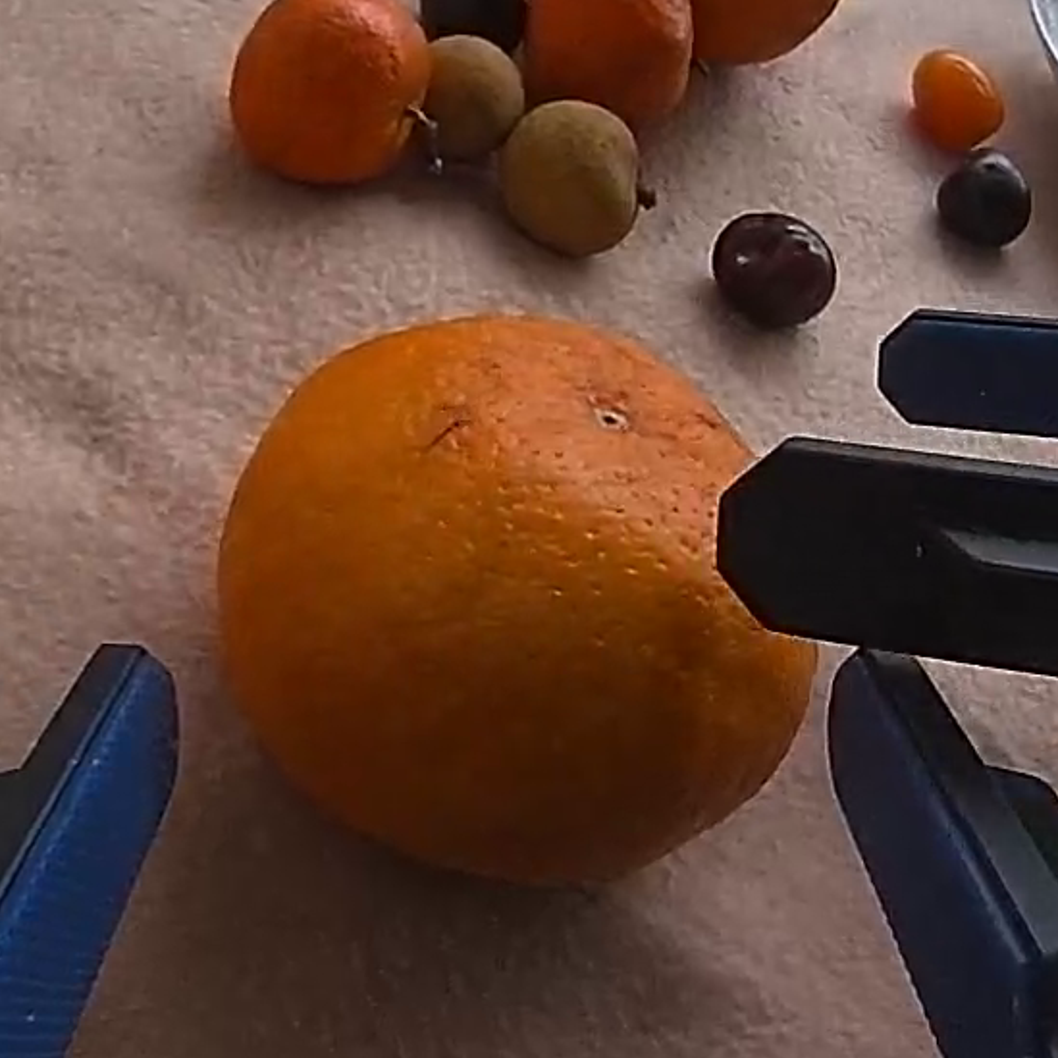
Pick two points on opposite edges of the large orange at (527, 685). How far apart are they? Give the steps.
Physical size: about 6.5 cm
Edge pixels: (407, 327), (594, 883)
Size in pixels = sqrt((594 - 407)^2 + (883 - 327)^2) = 587 px
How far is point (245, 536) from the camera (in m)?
0.124
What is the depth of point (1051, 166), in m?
0.328
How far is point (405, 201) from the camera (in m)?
0.216
